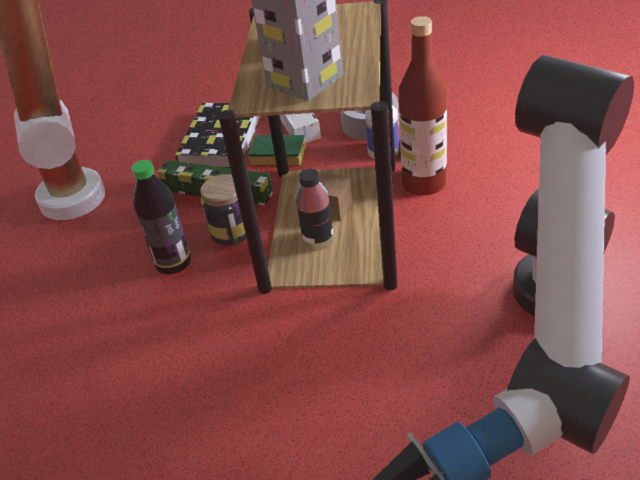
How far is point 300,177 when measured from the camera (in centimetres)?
113.9

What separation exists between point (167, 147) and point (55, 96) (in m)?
0.285

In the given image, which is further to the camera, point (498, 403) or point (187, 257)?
point (187, 257)

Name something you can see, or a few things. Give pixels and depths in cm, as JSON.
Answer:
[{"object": "jar", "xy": [222, 210], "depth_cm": 119.4}]

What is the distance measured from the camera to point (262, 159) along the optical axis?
4.578 feet

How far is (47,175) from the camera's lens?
51.51 inches

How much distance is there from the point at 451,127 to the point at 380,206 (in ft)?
1.527

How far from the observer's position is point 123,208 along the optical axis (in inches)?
53.36

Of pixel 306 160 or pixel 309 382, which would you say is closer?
pixel 309 382

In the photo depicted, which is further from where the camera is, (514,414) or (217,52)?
(217,52)

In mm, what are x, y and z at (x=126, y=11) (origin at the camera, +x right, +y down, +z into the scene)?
(-503, -594, 1971)

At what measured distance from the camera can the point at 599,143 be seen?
0.819 meters

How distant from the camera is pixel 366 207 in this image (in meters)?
1.278

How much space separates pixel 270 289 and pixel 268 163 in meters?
0.323

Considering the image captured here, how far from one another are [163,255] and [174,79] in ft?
2.058

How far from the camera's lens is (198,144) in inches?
56.26

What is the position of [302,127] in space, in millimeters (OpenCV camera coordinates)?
(-33, -211, 1421)

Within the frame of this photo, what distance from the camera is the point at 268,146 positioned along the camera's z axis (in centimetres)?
140.3
